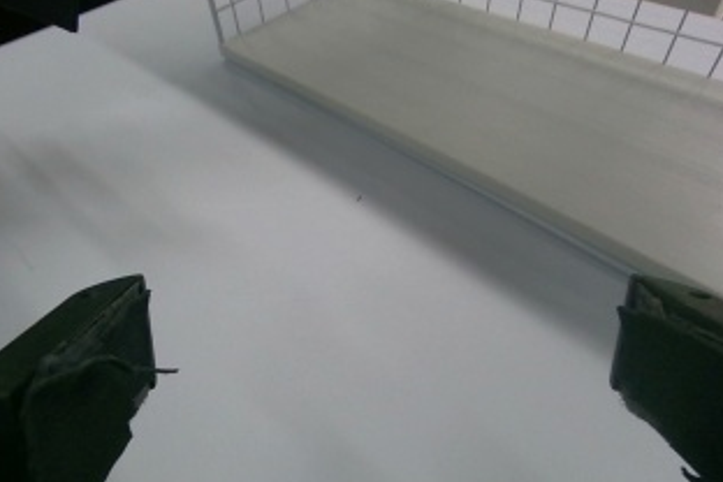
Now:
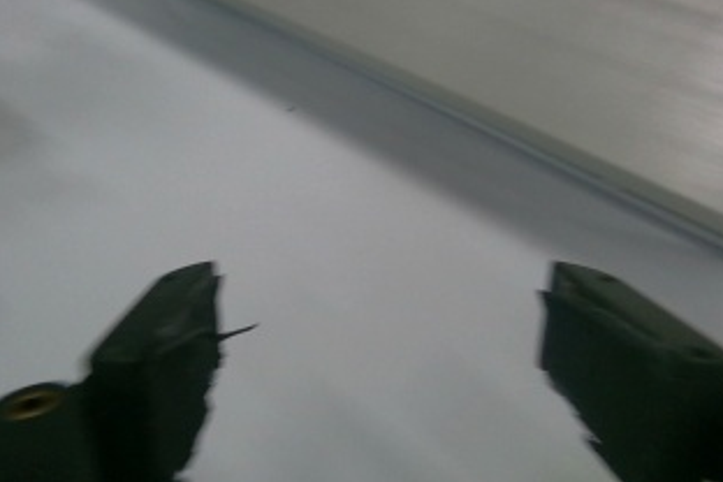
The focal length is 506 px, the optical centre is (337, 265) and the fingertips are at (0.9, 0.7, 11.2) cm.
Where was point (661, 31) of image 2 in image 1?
out of view
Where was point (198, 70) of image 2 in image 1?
[274, 155]
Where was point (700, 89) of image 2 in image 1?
out of view
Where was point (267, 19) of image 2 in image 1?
[341, 111]
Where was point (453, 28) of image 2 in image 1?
[518, 127]
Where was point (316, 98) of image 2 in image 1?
[383, 188]
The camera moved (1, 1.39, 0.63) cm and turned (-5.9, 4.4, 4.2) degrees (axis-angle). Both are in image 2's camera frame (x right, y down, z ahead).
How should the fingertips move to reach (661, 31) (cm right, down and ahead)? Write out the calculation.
In image 1: out of view, so can't triangulate
Depth by eye ≈ 25.3 cm
Right of the camera ≈ 16.4 cm
Down from the camera ≈ -11.9 cm
From the fingertips = (right, down, depth) - fingertips = (16.4, -11.9, 25.3) - (0.9, 0.7, 11.2) = (15.5, -12.6, 14.1) cm
Between the fingers? no
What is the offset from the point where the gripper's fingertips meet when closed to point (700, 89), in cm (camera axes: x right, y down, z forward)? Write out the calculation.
In image 1: out of view, so can't triangulate
Depth by eye ≈ 22.8 cm
Right of the camera ≈ 16.6 cm
Down from the camera ≈ -8.1 cm
From the fingertips = (right, down, depth) - fingertips = (16.6, -8.1, 22.8) - (0.9, 0.7, 11.2) = (15.7, -8.8, 11.6) cm
Between the fingers? no
